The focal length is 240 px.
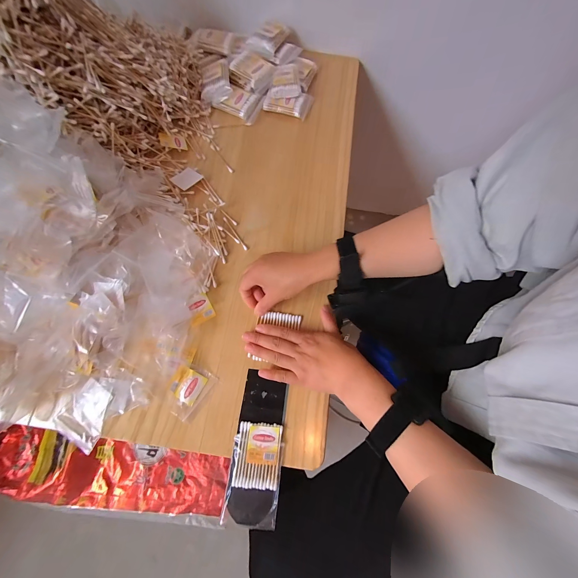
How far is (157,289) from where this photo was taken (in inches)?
13.69

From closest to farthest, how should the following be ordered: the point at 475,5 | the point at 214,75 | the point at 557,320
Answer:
the point at 557,320
the point at 475,5
the point at 214,75

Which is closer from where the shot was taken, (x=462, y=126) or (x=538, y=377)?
(x=538, y=377)

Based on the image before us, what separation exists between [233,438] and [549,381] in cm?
32.1

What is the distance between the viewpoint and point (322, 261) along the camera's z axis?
0.29m

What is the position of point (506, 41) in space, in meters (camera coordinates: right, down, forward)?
(0.368, -0.419, 0.413)

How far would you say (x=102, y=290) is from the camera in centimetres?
33.7

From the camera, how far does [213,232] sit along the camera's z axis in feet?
1.29

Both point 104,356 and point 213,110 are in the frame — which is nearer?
point 104,356

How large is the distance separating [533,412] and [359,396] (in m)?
0.14

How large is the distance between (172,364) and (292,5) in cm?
64.6

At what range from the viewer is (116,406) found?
32.2 centimetres

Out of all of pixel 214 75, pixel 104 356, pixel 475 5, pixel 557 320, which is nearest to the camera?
pixel 557 320

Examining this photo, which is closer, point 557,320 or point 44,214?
point 557,320

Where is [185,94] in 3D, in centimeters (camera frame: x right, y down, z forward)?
(-19.5, -36.8, 46.3)

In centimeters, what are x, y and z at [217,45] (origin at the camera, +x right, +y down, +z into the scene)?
(-14.5, -49.1, 49.3)

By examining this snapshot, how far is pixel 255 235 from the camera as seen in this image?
1.329 feet

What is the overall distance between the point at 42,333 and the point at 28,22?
1.323 feet

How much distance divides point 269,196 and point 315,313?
22.1cm

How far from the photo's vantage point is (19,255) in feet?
1.02

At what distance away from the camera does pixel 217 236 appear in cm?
39.6

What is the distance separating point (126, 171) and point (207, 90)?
22.4 cm

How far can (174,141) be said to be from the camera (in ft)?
1.44
